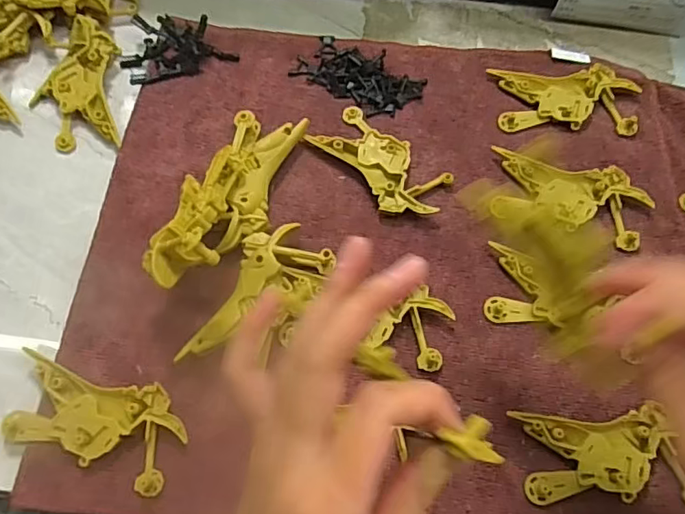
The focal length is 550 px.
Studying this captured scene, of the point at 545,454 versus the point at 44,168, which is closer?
the point at 545,454

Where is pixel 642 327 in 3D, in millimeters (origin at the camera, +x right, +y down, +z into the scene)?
(108, 25, 195)

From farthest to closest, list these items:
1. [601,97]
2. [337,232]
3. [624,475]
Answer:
[601,97]
[337,232]
[624,475]

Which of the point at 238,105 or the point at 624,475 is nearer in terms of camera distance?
the point at 624,475

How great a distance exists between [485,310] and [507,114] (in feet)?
0.48

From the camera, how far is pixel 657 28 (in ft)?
1.36

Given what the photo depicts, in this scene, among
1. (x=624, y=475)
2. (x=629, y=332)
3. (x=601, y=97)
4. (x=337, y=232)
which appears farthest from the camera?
(x=601, y=97)

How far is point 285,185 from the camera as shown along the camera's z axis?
371 mm

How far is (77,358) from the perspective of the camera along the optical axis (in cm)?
32.4

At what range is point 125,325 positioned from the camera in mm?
334

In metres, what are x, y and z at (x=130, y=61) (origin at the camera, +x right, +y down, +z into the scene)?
(-0.158, -0.146, 0.411)

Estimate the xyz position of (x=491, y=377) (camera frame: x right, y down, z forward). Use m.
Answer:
(0.089, 0.072, 0.324)

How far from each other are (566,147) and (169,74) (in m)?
0.29

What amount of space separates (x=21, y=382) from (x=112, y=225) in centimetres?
10.8

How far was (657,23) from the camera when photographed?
0.41 meters

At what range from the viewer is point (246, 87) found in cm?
39.7

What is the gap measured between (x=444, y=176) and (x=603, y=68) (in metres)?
0.15

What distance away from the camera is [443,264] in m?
0.35

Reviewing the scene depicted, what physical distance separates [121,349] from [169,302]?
3.8 centimetres

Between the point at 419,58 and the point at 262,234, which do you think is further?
the point at 419,58

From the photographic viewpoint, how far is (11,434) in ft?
1.00

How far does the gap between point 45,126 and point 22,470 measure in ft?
0.76

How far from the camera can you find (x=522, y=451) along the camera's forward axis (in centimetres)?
30.7
